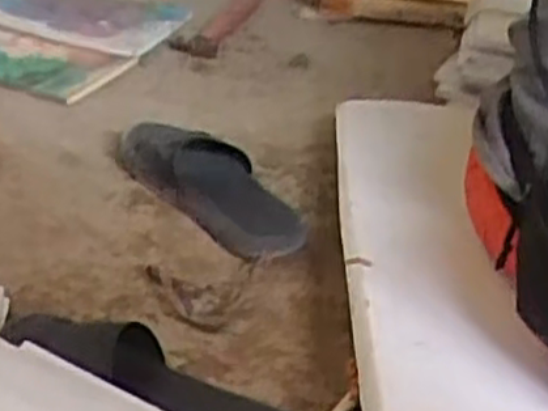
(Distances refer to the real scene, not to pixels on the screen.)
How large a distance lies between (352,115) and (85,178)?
331 millimetres

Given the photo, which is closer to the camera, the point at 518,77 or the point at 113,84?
the point at 518,77

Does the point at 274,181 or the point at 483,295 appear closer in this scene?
the point at 483,295

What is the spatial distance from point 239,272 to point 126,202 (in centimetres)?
18.3

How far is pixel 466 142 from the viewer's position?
4.109ft

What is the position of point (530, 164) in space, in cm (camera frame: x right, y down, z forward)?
(21.8, -3.5, 82.7)

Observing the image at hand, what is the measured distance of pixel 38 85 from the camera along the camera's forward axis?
139.1 centimetres

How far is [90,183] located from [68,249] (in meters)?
0.142

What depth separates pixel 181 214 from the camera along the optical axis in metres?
1.069

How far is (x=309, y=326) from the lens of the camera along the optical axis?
0.951 m

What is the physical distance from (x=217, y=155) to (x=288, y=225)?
5.26 inches

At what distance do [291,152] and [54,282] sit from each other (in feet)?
1.373

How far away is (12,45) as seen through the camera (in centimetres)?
143.5

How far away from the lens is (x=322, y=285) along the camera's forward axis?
101.5cm

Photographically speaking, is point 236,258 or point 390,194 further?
point 390,194

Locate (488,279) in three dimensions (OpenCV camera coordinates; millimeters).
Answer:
(201, 69, 914)

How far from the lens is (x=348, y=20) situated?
1.736 m

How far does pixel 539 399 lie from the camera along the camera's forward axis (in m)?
0.788

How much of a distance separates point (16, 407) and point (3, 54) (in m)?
0.841

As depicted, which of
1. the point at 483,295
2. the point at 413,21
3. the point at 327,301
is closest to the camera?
the point at 483,295

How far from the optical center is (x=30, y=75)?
1.400 m

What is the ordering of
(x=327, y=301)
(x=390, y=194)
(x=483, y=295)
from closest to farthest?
(x=483, y=295) < (x=327, y=301) < (x=390, y=194)

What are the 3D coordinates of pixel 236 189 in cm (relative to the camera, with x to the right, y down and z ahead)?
(-4.5, -1.9, 112.2)
